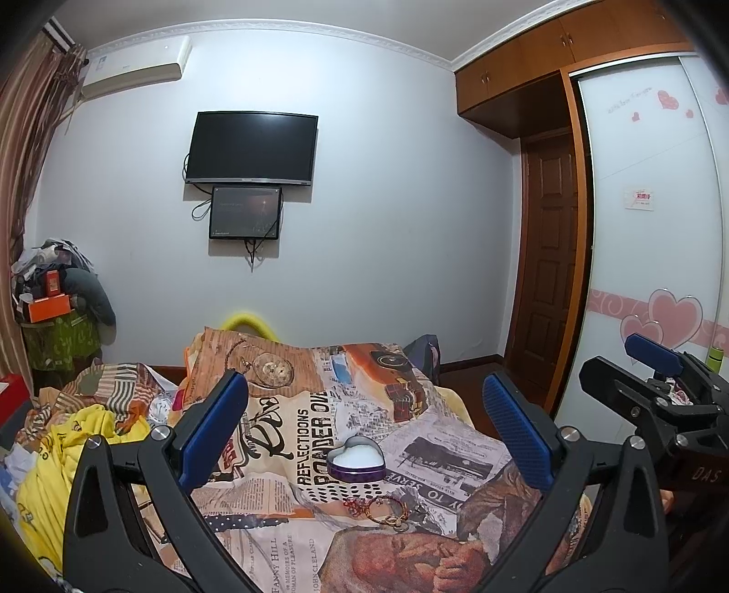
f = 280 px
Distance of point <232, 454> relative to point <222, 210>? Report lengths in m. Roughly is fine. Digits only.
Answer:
1.29
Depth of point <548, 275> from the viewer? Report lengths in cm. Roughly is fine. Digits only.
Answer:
180
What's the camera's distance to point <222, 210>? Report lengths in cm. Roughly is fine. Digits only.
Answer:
131
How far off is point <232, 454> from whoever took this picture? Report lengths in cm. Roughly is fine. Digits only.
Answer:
39
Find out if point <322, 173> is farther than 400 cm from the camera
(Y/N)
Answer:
N
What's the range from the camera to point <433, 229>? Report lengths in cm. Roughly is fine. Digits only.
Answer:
186
